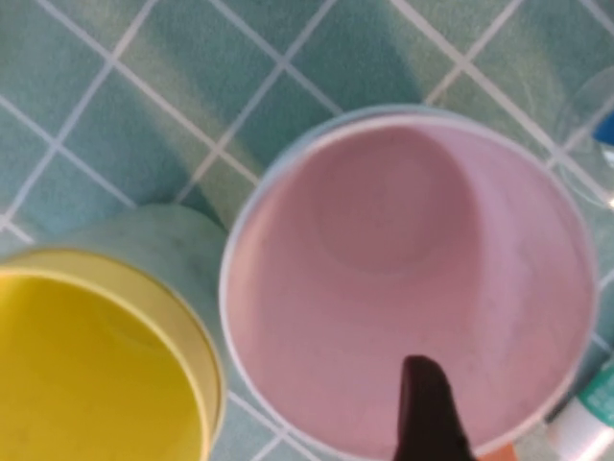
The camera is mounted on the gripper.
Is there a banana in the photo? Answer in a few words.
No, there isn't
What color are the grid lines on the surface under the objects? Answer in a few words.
whitish, pale
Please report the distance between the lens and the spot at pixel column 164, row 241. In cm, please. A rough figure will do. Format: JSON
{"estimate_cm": 17}
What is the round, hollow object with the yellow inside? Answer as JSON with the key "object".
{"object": "cup"}
